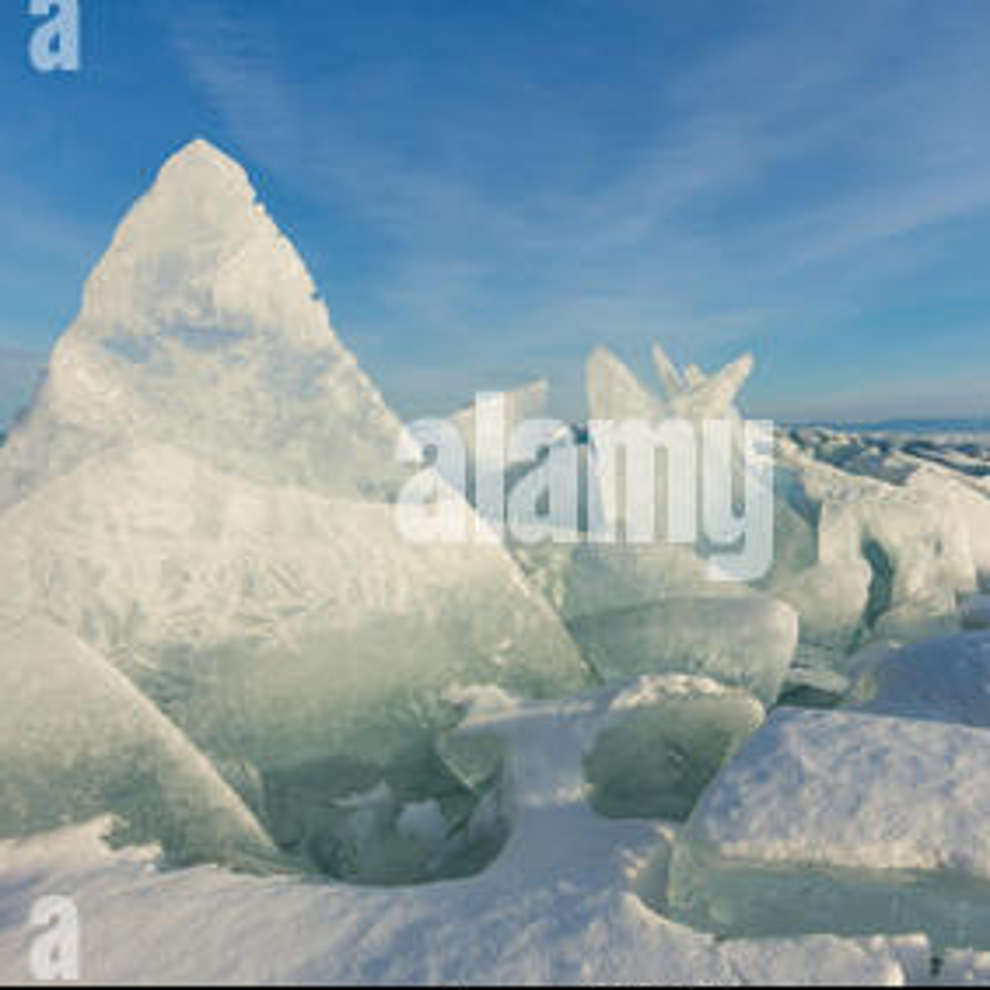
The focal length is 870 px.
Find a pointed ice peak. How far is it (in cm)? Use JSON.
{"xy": [201, 260], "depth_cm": 186.6}
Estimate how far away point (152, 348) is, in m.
1.880
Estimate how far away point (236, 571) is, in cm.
167.4
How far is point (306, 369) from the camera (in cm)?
190.4
